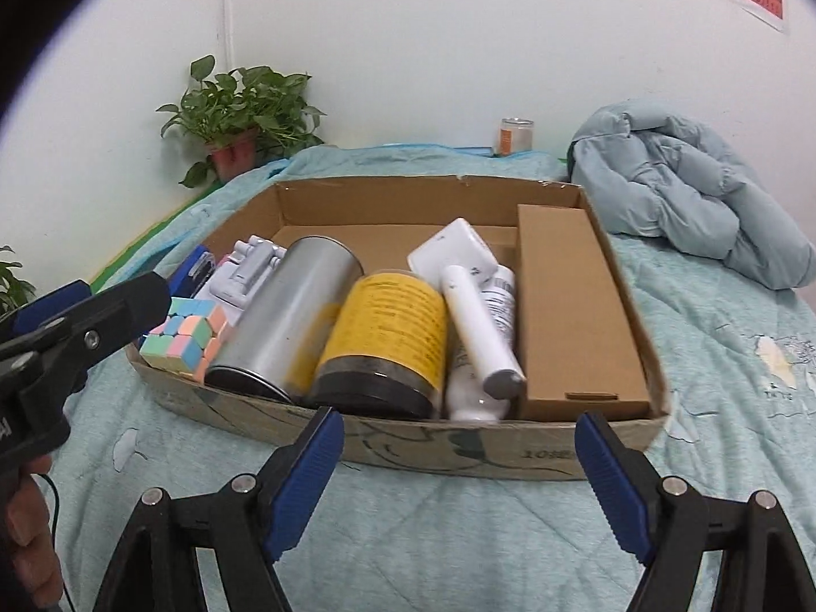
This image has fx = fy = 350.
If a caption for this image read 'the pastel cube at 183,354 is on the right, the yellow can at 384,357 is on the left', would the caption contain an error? yes
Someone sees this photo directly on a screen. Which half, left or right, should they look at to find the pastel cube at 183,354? left
